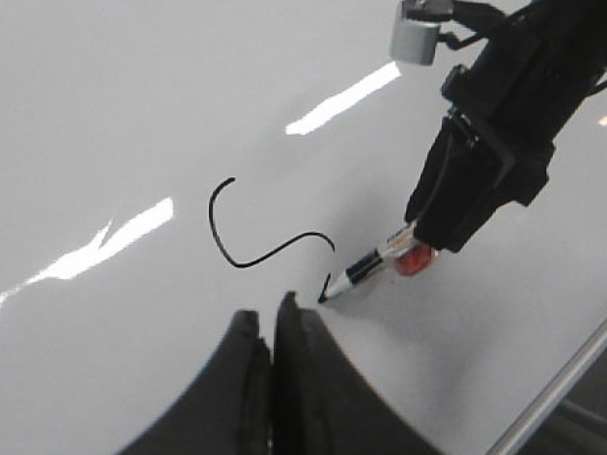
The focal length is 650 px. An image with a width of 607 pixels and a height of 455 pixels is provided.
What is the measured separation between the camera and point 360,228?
1.624 ft

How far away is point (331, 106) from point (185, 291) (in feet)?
0.61

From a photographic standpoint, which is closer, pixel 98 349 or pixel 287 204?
pixel 98 349

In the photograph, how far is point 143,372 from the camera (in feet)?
1.33

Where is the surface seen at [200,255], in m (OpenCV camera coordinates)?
(-0.070, 0.019, 0.436)

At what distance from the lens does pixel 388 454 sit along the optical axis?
0.07 meters

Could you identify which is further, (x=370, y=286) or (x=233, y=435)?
(x=370, y=286)

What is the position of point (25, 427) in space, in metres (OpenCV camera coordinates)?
(-0.158, 0.114, 0.370)

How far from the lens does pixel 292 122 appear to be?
0.49 metres

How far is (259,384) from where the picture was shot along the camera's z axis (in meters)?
0.10

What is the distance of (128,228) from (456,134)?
0.21 m

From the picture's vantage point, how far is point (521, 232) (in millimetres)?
563

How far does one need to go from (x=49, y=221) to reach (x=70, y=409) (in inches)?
4.45

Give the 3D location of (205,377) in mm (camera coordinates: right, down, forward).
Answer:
(-15, 22, 97)

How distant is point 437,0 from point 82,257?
10.17 inches

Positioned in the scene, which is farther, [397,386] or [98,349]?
[397,386]

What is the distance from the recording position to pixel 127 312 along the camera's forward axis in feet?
1.34

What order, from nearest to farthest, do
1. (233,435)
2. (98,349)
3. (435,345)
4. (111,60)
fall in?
(233,435) → (98,349) → (111,60) → (435,345)

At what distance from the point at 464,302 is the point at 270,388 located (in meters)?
0.43

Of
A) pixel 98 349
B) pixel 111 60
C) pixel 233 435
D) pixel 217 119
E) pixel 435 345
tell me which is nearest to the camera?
pixel 233 435

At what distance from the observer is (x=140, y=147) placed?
0.43m

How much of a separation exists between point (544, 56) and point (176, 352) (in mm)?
279

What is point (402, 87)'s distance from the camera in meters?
0.54
